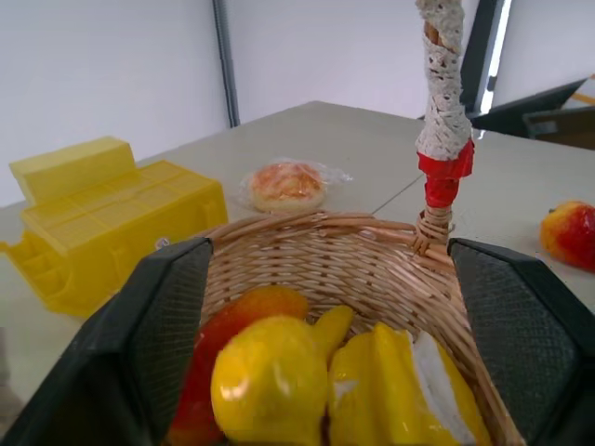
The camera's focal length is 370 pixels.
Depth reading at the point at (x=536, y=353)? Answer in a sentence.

The photo places the point at (x=536, y=353) at a depth of 6.6 centimeters.

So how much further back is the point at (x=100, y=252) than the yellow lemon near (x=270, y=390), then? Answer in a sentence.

Compared with the yellow lemon near (x=270, y=390), the point at (x=100, y=252) is farther from the lens by 12.9 centimeters.

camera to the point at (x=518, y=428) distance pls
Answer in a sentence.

The distance from the camera to the point at (x=518, y=428) is 7.1 centimeters.

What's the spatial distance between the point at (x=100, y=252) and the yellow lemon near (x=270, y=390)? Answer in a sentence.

Measured in 3D, the distance from the point at (x=100, y=252) to the yellow lemon near (x=270, y=390) is 19.7 centimeters.

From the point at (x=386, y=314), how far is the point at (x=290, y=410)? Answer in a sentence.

Measured point to point, the point at (x=386, y=314) and the point at (x=290, y=410) are 10.2 centimeters apart.

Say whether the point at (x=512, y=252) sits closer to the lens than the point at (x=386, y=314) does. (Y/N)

Y

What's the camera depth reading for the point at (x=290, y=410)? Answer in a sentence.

From where the picture was taken, the point at (x=290, y=410) is about 15.6 centimeters away.

